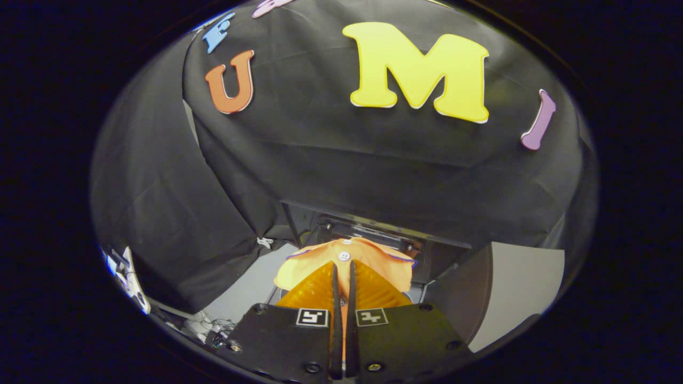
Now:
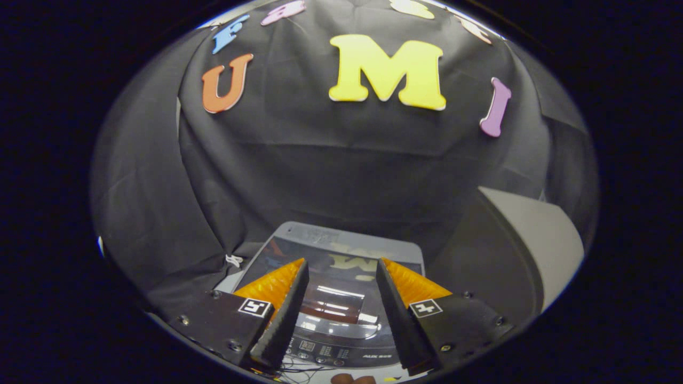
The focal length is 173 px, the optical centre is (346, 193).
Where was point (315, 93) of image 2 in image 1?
[335, 95]
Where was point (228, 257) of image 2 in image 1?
[259, 239]
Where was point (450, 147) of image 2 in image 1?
[484, 160]
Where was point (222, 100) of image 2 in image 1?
[234, 100]
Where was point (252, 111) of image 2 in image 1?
[268, 112]
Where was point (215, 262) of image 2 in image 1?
[248, 245]
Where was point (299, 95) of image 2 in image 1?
[317, 95]
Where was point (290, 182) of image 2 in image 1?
[317, 181]
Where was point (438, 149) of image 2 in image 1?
[470, 161]
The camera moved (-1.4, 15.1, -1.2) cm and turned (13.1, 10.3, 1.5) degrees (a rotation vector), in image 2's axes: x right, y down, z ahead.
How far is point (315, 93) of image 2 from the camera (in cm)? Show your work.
Match in image 1: (335, 95)
Lens distortion: too large to triangulate
Estimated depth ~ 45.4 cm
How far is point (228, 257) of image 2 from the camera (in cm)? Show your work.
Match in image 1: (259, 239)
Lens distortion: too large to triangulate
Estimated depth ~ 89.8 cm
